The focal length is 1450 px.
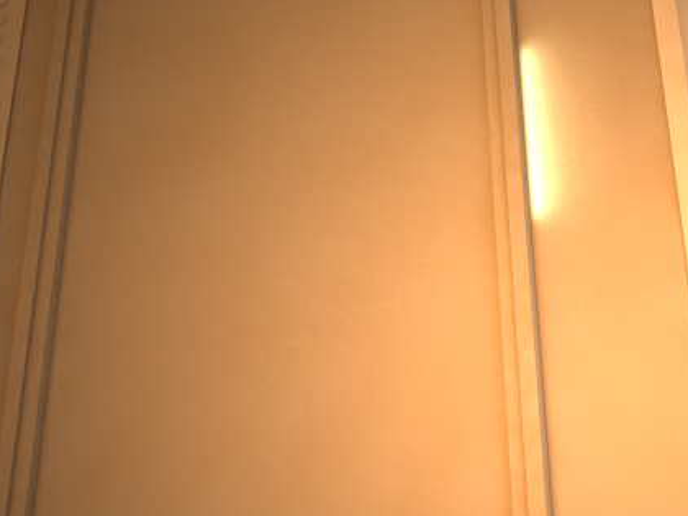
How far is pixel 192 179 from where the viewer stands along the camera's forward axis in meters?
2.03

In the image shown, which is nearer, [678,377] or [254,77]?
[678,377]

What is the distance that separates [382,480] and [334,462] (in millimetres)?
71

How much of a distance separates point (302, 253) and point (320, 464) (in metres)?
0.31

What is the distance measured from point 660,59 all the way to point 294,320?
55cm

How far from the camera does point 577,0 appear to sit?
73.3 inches

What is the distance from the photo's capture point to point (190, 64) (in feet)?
7.05

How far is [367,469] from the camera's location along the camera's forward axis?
1660mm

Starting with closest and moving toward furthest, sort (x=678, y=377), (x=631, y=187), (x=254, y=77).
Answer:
(x=678, y=377) → (x=631, y=187) → (x=254, y=77)

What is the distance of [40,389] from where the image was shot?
1.91 metres

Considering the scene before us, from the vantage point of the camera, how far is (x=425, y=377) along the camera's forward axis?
169cm

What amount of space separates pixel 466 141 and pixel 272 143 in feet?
0.96

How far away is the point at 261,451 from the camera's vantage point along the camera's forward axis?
174cm

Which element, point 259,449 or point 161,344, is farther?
point 161,344

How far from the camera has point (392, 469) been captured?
1.64m

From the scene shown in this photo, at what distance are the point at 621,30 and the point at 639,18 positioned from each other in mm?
26

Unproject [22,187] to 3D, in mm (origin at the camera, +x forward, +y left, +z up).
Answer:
(2136, 436, 93)

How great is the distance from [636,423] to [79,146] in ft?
3.21

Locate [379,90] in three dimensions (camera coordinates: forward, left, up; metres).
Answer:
(1.97, -0.05, 0.22)

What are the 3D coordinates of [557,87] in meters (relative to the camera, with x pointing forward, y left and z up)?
(1.81, -0.26, 0.21)

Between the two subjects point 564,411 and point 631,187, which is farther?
point 631,187

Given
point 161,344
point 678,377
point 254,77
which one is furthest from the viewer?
point 254,77

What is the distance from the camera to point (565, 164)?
174 centimetres
